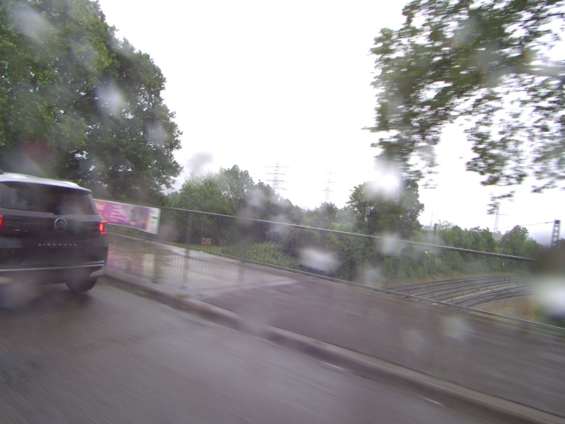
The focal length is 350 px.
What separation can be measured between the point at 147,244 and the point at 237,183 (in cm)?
5625

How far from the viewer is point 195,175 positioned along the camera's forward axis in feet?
202

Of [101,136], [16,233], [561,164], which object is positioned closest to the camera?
[16,233]

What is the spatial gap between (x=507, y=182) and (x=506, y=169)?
1.51 meters

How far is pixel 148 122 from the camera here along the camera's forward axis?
1297 inches

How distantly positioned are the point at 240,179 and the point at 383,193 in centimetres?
5876

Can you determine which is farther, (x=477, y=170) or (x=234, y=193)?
(x=234, y=193)

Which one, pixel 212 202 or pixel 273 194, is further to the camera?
pixel 273 194

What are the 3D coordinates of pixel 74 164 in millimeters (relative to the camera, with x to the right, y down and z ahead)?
(-21028, -4569, 35568)

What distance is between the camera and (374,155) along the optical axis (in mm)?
11881

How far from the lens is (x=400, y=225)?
225ft

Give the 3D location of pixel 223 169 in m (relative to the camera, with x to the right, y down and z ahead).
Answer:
(-11.18, -7.83, 66.65)

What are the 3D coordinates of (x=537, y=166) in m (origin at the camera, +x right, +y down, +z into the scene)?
(9.16, -1.56, 12.49)

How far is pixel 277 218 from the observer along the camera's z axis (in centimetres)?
7294

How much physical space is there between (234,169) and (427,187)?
6041 centimetres

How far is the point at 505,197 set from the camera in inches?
498

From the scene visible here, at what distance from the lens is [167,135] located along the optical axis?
36.9 meters

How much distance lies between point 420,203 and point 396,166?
6686cm

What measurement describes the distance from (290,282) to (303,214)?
217 ft

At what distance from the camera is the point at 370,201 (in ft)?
35.7

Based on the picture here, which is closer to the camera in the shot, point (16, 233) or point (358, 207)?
point (16, 233)

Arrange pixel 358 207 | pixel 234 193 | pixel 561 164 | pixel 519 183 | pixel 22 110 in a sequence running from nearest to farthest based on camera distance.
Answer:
pixel 561 164, pixel 519 183, pixel 22 110, pixel 358 207, pixel 234 193

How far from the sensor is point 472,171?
12.5 metres
